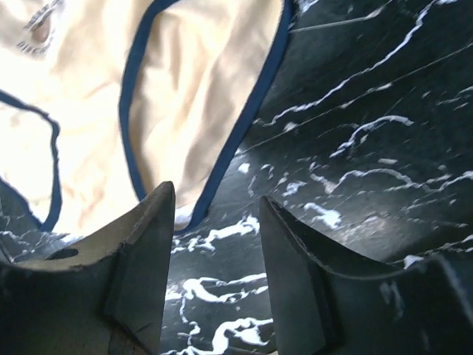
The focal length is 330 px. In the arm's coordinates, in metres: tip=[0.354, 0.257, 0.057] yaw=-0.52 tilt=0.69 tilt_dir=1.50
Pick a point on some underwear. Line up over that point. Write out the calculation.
Underwear: at (110, 77)
Going straight down, the gripper lands at: (242, 171)
Offset right in the image ≈ -0.071 m
Offset up in the image ≈ 0.055 m
Image right, in the arm's axes = (cos(yaw), sin(yaw)) = (cos(-0.52), sin(-0.52)) = (0.868, -0.497)
Image up, in the arm's axes = (-sin(yaw), cos(yaw)) = (0.497, 0.868)
Move = offset right · image right + offset up · image up = -0.071 · (0.868, -0.497) + 0.055 · (0.497, 0.868) = (-0.034, 0.083) m
New position = tip + move = (0.354, 0.257) + (-0.034, 0.083) = (0.320, 0.340) m
Distance to move = √((-0.034)² + 0.083²) = 0.090 m
Lined up before the move (within 0.02 m)? 0.090 ≥ 0.02, so no
